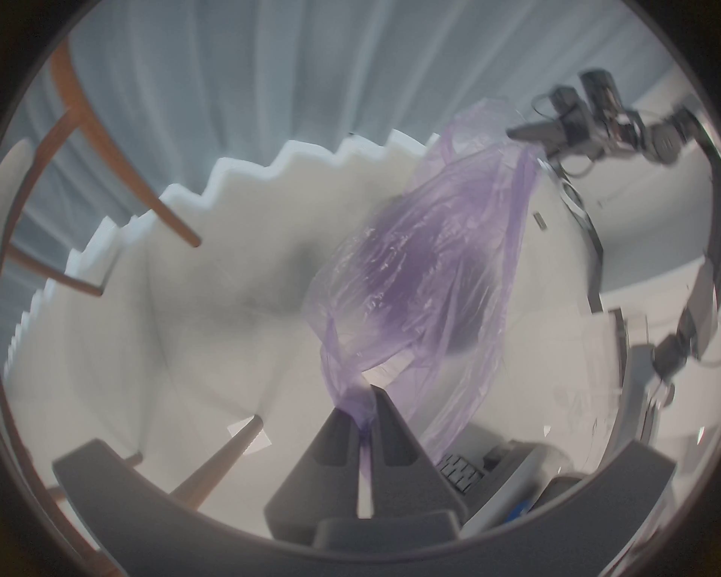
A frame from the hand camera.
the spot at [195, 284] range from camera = 348 millimetres
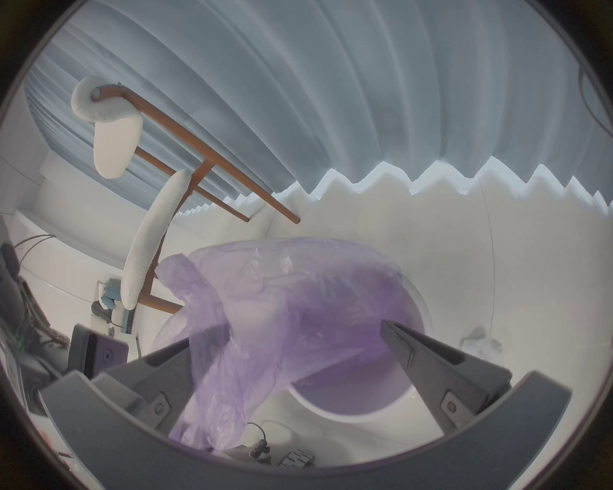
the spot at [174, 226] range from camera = 1836 millimetres
